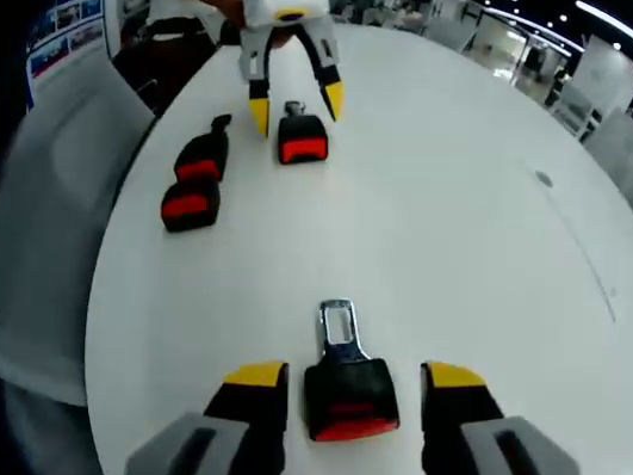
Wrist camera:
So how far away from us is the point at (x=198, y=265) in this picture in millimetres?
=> 187 millimeters
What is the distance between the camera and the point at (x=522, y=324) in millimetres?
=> 153 millimeters
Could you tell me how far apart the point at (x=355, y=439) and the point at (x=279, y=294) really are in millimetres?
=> 112 millimeters
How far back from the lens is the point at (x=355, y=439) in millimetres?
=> 116 millimeters
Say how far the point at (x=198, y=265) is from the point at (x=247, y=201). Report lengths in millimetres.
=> 74 millimeters
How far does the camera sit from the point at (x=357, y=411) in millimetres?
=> 101 millimeters
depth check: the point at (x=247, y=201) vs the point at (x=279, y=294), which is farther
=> The point at (x=247, y=201)
